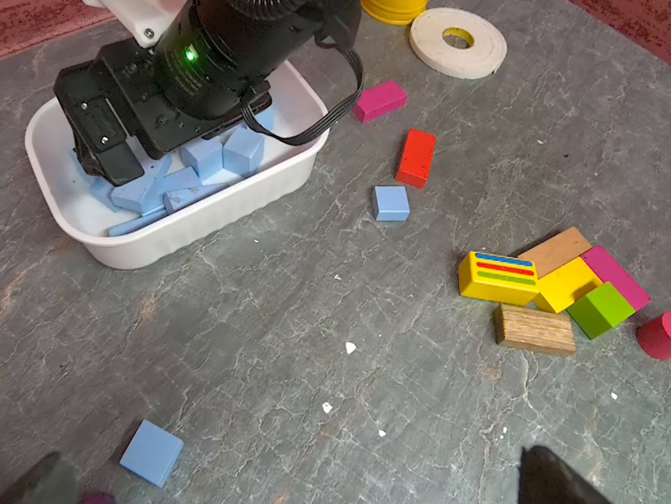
Operator: If this photo were flipped vertically, which side would the white tray at (196, 220) be on, left or right?
Robot: left
Operator: The small blue block at (156, 446) would fall on which page of a book spread, left or right, if the image is printed as-is?
Robot: left
